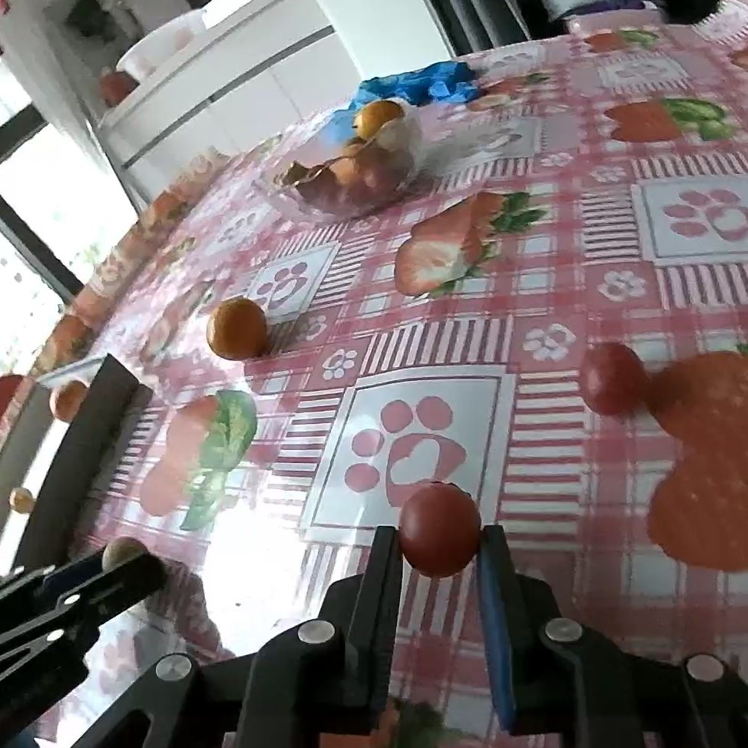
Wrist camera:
Query: For a two-finger grasp, how wide is the red cherry tomato? Measure in millimeters. Digits only.
Result: 20
Query: So how far away from us is the red cherry tomato in this picture? Measure in millimeters. Digits only.
Result: 108
